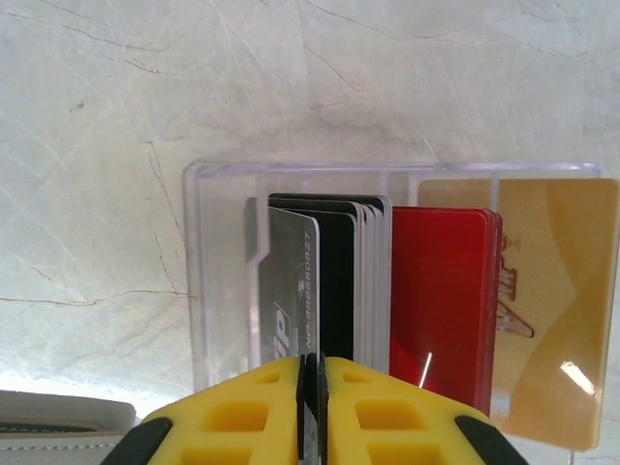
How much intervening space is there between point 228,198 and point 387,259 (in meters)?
0.07

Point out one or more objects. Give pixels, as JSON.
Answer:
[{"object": "clear tray", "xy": [218, 174]}]

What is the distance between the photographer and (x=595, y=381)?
117mm

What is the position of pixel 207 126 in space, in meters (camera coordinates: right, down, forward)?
(-0.035, -0.038, 0.135)

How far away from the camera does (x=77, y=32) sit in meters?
0.12

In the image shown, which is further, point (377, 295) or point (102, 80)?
point (102, 80)

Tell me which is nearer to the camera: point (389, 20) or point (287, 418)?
point (287, 418)

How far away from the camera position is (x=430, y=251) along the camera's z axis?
0.11m

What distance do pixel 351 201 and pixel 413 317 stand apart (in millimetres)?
40

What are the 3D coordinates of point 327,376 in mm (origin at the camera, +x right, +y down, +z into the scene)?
(5, 29, 77)

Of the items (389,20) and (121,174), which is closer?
(121,174)

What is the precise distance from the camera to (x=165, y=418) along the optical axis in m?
0.06

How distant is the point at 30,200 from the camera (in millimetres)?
121

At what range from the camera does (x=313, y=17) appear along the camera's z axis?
0.469 feet

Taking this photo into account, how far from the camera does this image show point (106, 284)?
131mm

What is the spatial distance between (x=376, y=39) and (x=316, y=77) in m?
0.03

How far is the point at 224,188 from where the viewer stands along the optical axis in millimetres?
140

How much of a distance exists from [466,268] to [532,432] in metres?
0.06
